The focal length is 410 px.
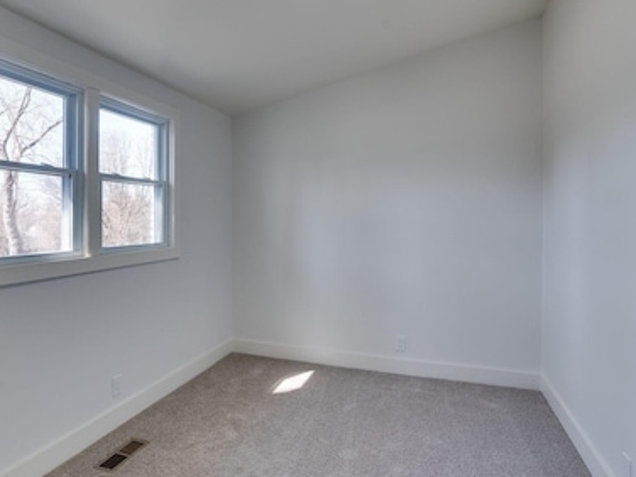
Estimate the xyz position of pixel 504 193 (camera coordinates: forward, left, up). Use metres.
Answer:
(3.29, -1.39, 0.35)

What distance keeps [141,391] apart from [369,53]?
2.95m

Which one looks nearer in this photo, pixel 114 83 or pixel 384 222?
pixel 114 83

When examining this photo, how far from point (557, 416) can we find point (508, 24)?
110 inches

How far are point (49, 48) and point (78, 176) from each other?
67cm

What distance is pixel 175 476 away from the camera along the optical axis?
6.62 feet

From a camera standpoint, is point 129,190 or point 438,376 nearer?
point 129,190

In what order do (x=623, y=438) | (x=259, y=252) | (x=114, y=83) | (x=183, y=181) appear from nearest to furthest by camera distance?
(x=623, y=438), (x=114, y=83), (x=183, y=181), (x=259, y=252)

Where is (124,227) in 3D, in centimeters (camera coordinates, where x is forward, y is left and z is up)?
(263, 133, 8)

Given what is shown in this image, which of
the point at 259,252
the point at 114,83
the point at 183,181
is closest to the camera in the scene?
the point at 114,83

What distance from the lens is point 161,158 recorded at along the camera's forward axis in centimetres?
298

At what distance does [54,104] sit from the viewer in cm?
207

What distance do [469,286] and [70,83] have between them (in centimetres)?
310

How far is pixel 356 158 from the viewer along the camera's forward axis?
141 inches

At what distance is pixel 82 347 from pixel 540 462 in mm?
2577

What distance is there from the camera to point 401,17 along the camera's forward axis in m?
2.68

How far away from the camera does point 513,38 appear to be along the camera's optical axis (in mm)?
3242

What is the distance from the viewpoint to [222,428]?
2.50m

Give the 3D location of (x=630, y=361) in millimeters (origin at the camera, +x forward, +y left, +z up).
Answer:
(1890, -1285, -510)

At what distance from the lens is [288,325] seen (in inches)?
149

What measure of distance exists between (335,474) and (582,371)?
4.84 ft

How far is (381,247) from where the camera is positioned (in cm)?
354

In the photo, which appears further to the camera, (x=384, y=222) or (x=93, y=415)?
(x=384, y=222)
